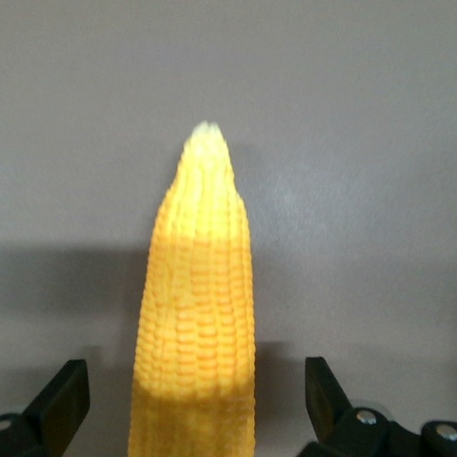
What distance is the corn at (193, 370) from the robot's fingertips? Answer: 3.2 cm
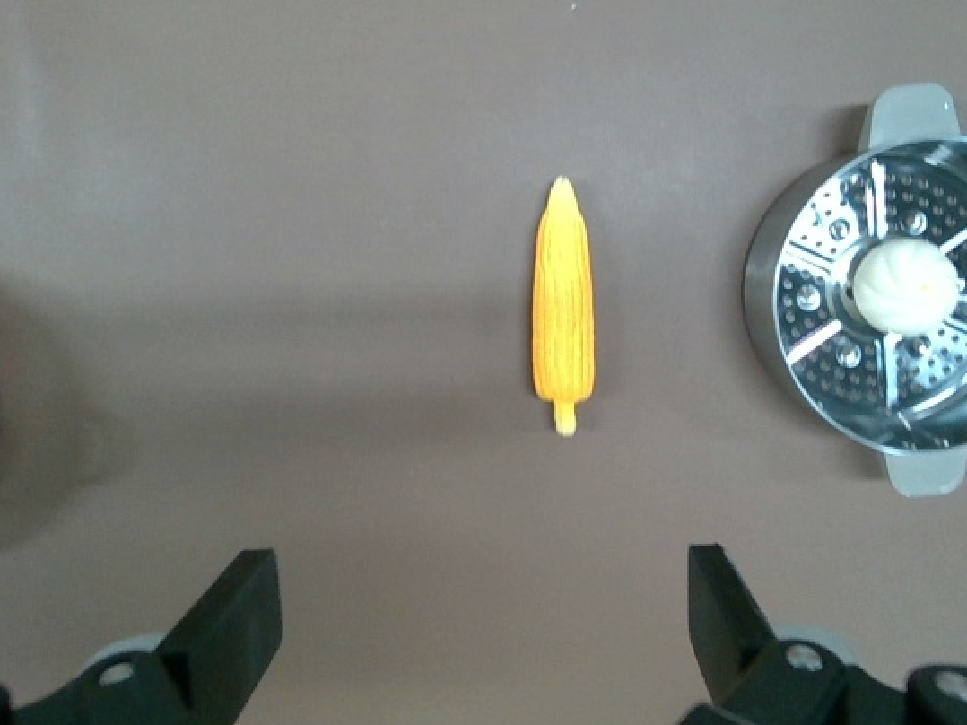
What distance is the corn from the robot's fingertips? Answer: 38.4 cm
